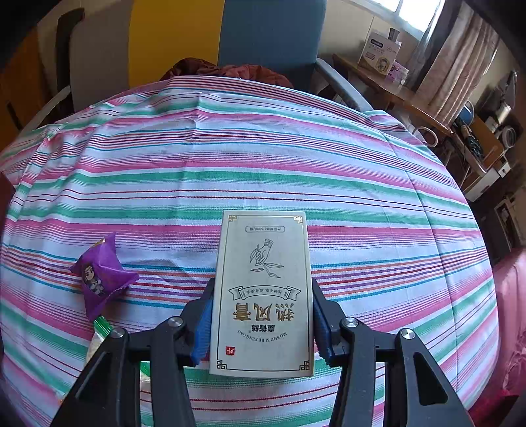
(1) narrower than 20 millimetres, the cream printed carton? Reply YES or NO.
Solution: NO
